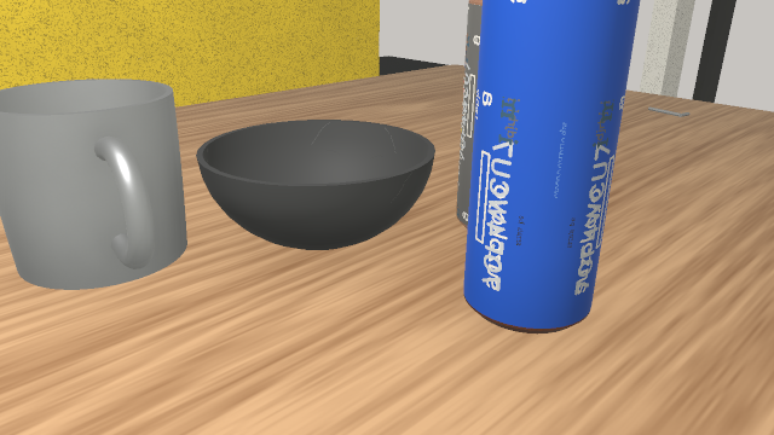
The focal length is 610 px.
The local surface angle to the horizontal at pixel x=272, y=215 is 69 deg.
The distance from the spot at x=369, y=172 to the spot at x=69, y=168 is 16.6 centimeters.
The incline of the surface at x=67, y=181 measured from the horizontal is 89 deg.
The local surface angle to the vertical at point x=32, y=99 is 0 deg.
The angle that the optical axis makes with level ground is 23 deg.
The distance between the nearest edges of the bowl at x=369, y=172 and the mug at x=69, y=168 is 0.7 centimeters.
